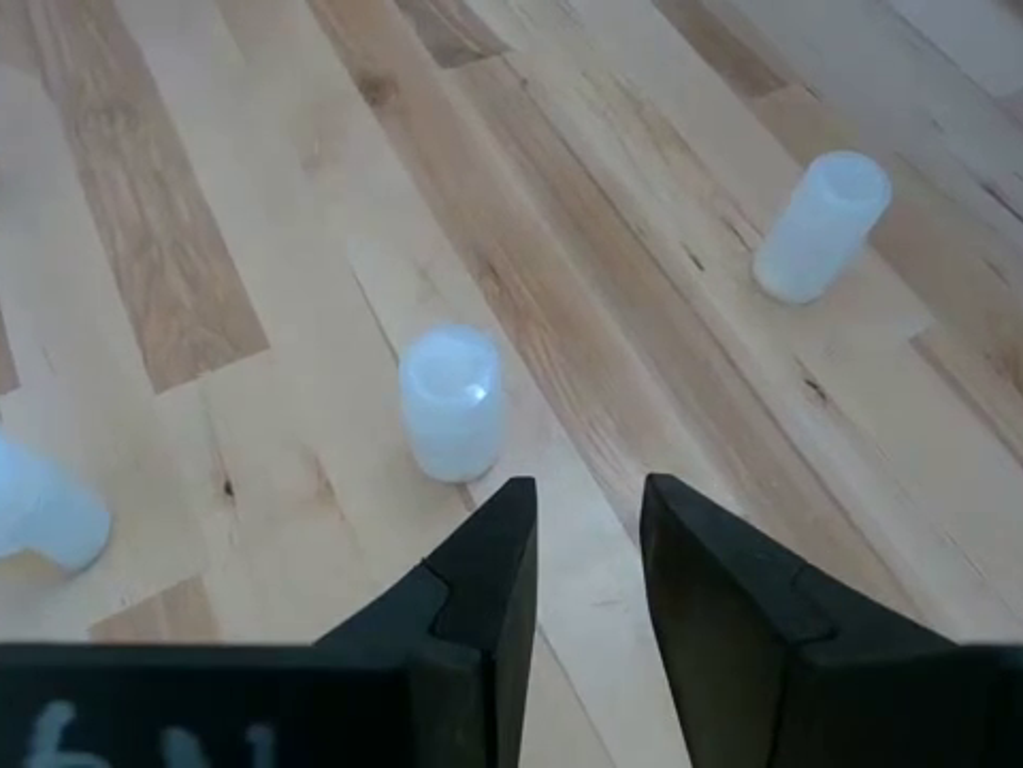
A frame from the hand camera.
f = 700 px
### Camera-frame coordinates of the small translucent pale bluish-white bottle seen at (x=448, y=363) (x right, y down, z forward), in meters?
-0.023, -0.007, 0.214

